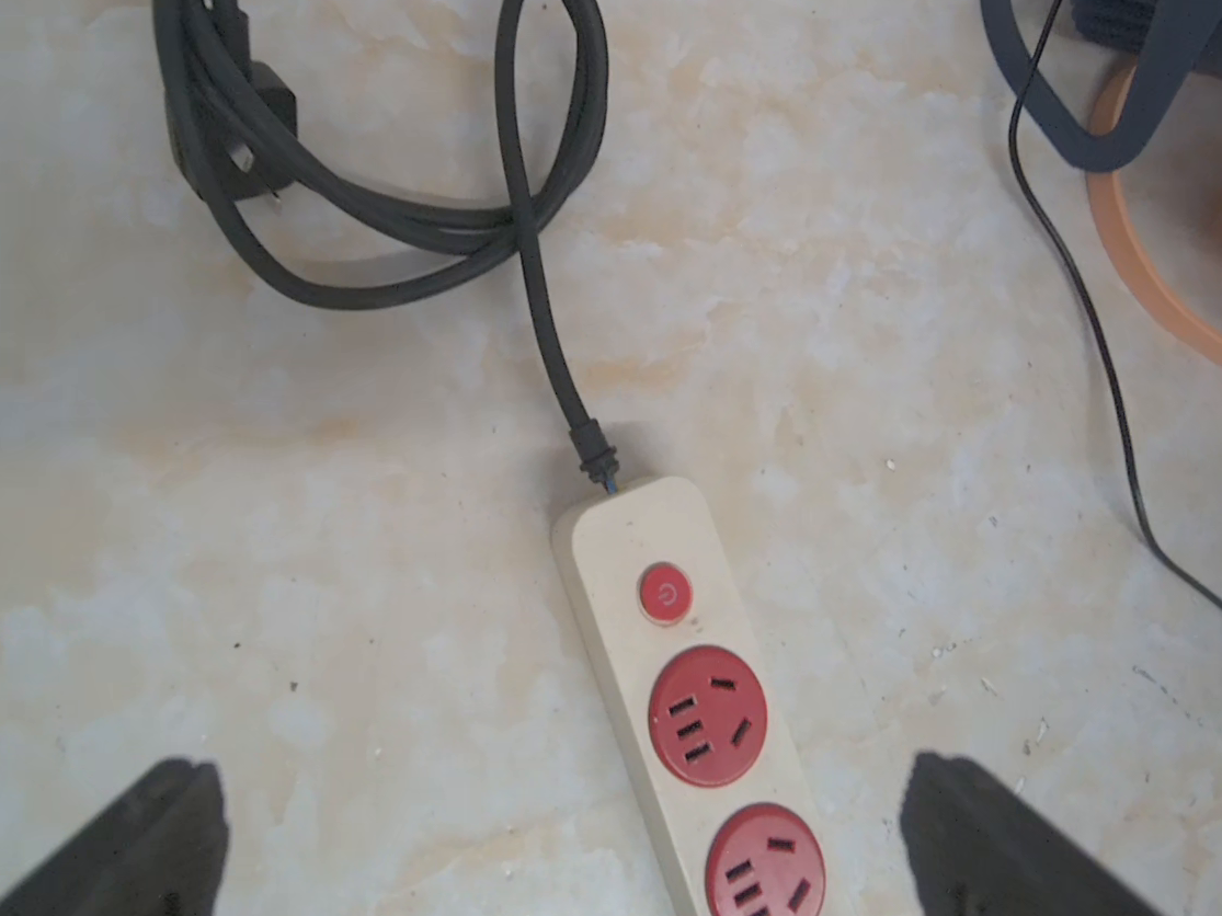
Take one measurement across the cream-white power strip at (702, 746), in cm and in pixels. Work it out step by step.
Physical size ≈ 4.7 cm
Edges: (629, 771), (781, 720)
Apparent size = √((781 - 629)² + (771 - 720)²) = 160 px
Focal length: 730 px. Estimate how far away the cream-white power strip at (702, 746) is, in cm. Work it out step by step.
Depth = focal length × physical size / apparent size = 730 × 4.7 / 160 = 21.4 cm
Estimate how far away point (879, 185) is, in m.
0.290
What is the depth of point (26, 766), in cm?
20.7
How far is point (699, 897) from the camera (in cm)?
20.6
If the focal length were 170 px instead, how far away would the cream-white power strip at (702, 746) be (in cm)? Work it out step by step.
Depth = focal length × physical size / apparent size = 170 × 4.7 / 160 = 5.0 cm
